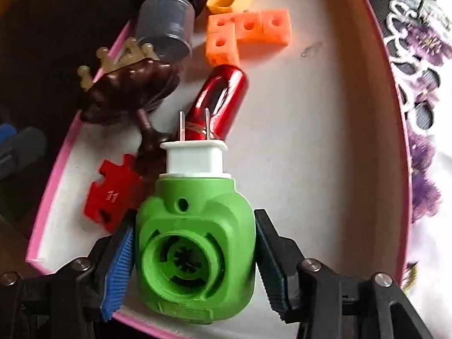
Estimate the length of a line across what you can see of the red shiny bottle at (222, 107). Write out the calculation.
Real span ~ 2.4 cm
Edge pixels: (197, 96), (236, 113)
Span in the image = sqrt((236 - 197)**2 + (113 - 96)**2) = 43 px
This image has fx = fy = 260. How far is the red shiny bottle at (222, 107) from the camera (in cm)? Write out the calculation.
Depth = focal length * real span / span in the image = 260 * 2.4 / 43 = 14.5 cm
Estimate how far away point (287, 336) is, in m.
0.093
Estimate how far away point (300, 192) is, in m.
0.125
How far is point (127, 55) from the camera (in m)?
0.137
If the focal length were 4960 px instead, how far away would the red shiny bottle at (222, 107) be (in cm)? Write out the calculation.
Depth = focal length * real span / span in the image = 4960 * 2.4 / 43 = 276.8 cm
